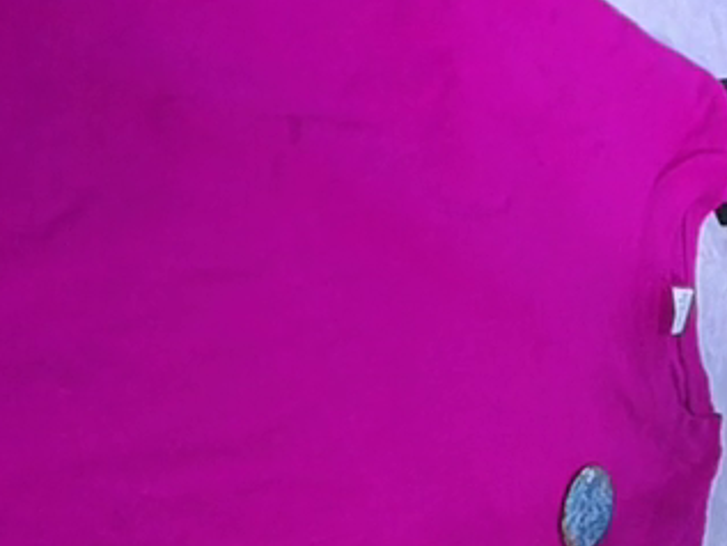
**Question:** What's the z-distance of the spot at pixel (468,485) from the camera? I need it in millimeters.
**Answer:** 323 millimeters.

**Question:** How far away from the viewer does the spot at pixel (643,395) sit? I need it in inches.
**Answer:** 16.3 inches.

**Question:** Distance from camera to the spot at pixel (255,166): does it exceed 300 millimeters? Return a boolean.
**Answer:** False

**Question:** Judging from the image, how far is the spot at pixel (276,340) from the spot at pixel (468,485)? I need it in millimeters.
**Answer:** 115 millimeters.

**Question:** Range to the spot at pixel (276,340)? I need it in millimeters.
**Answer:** 262 millimeters.

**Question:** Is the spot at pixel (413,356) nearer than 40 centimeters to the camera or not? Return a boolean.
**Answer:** True

